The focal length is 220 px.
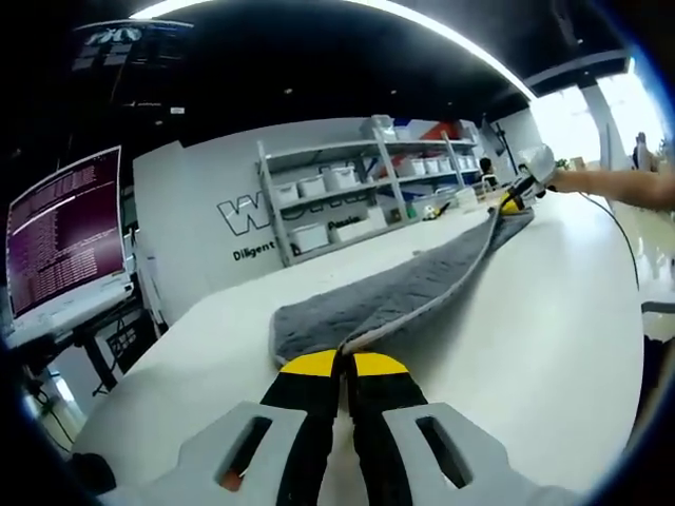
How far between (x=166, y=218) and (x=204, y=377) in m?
2.70

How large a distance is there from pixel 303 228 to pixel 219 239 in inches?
41.00

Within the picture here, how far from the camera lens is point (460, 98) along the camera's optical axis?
3184 millimetres

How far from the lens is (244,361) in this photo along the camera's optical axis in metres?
0.22

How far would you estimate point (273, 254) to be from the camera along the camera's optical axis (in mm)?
2688

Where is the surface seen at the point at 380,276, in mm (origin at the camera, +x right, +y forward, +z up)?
(67, 386, -44)

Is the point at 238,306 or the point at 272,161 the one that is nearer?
the point at 238,306

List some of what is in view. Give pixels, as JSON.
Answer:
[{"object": "long grey towel", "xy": [401, 290]}, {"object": "white table", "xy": [548, 316]}, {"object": "monitor", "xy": [63, 237]}]

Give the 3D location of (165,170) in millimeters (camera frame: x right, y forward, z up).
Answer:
(-2202, 2007, 1013)

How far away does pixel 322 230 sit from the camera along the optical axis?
2.57 metres

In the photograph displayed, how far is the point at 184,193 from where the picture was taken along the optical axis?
216.7 centimetres

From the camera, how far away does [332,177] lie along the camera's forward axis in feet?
7.98

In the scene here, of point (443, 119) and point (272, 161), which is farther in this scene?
point (443, 119)

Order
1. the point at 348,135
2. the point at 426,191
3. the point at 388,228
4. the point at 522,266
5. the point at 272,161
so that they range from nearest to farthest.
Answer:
the point at 522,266 < the point at 272,161 < the point at 388,228 < the point at 348,135 < the point at 426,191

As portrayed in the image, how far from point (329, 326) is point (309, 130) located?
3.29 metres

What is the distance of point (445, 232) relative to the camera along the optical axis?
671 millimetres

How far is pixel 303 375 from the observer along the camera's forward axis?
84mm

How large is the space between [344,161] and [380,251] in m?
2.75
